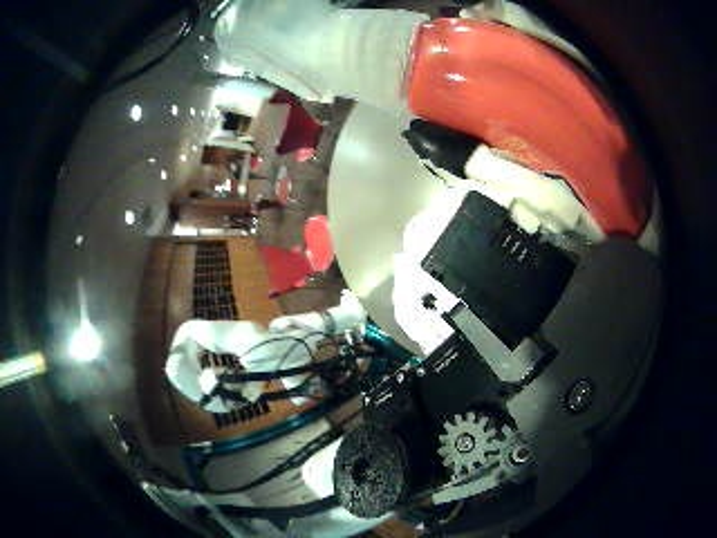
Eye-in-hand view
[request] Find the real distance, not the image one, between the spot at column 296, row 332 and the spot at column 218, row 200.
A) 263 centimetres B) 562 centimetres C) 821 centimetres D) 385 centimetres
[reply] B)
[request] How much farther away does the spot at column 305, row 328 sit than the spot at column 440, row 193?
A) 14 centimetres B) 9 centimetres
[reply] A)
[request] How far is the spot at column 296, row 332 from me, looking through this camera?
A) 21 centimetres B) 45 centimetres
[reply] B)
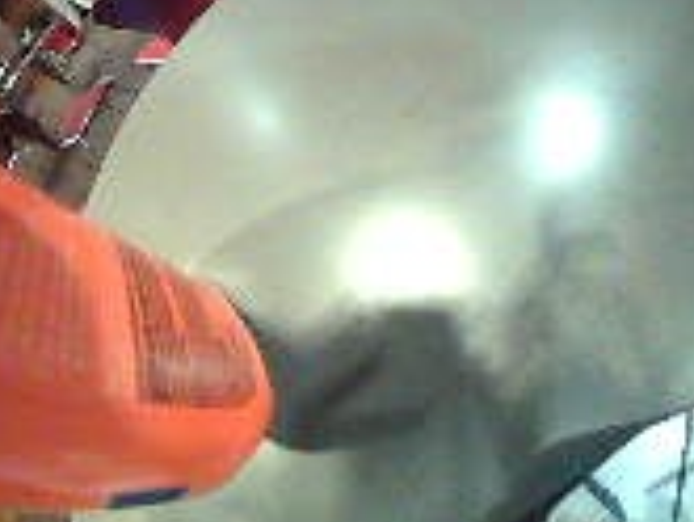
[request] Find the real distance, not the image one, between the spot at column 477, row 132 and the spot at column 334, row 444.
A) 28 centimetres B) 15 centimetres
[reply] B)
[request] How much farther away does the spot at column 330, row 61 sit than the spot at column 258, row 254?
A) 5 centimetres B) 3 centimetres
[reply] B)
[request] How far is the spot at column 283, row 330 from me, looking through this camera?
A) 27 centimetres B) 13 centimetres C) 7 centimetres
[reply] B)
